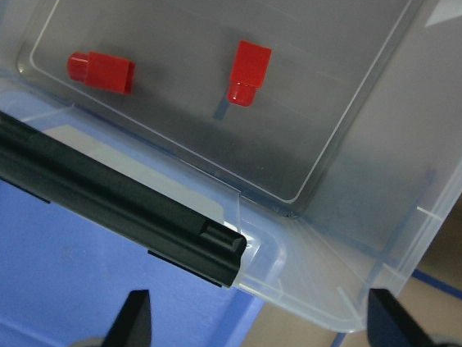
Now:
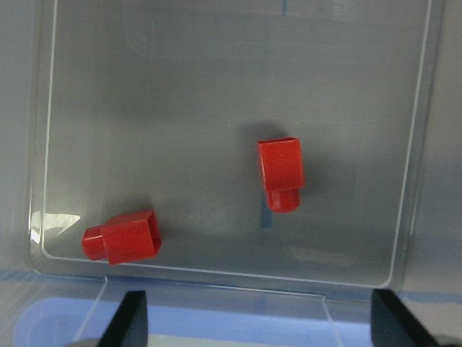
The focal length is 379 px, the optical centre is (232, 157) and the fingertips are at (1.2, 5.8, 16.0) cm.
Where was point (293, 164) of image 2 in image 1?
[261, 67]
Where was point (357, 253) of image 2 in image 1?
[279, 167]
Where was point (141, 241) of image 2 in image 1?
[117, 77]
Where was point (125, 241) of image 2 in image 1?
[105, 71]
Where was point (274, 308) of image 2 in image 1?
[199, 181]
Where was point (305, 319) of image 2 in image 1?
[220, 196]
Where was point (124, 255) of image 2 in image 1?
[100, 82]
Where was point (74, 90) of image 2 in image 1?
out of view
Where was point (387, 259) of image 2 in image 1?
[299, 182]
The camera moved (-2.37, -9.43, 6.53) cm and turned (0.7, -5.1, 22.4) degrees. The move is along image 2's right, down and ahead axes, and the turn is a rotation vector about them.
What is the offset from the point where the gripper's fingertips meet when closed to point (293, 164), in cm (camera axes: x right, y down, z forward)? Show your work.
Match in image 1: (261, 67)
Lens distortion: small
Without the rotation = (261, 67) rotated by (-0.7, 5.1, -22.4) degrees = (258, 60)
Parallax in y = 60 - 164 = -104 px
Pixels from centre = 60 - 157 = -97 px
Depth = (focal length * move down - pixels from centre * move ahead) / parallax = (379 * (-9.43) - (-97) * 6.53) / (-104) = (-3573.97 - (-633.41)) / (-104) = -2940.56 / (-104) = 28.3 cm
Right of the camera = (x - centre x) * depth / focal length = (293 - 232) * 28.3 / 379 = 4.6 cm
Down from the camera = (y - centre y) * depth / focal length = (164 - 157) * 28.3 / 379 = 0.5 cm
From the fingertips = (right, down, depth) - fingertips = (4.6, 0.5, 28.3) - (1.2, 5.8, 16.0) = (3.4, -5.3, 12.3) cm
Is that point where the fingertips would close? no
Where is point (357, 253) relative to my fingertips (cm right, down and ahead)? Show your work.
Match in image 1: (279, 167)
Lens distortion: small
Without the rotation = (279, 167) rotated by (-0.7, 5.1, -22.4) degrees = (314, 146)
Parallax in y = 146 - 253 = -107 px
Pixels from centre = 146 - 157 = -11 px
Depth = (focal length * move down - pixels from centre * move ahead) / parallax = (379 * (-9.43) - (-11) * 6.53) / (-107) = (-3573.97 - (-71.83)) / (-107) = -3502.14 / (-107) = 32.7 cm
Right of the camera = (x - centre x) * depth / focal length = (357 - 232) * 32.7 / 379 = 10.8 cm
Down from the camera = (y - centre y) * depth / focal length = (253 - 157) * 32.7 / 379 = 8.3 cm
From the fingertips = (right, down, depth) - fingertips = (10.8, 8.3, 32.7) - (1.2, 5.8, 16.0) = (9.6, 2.5, 16.7) cm
Is that point where the fingertips would close? no
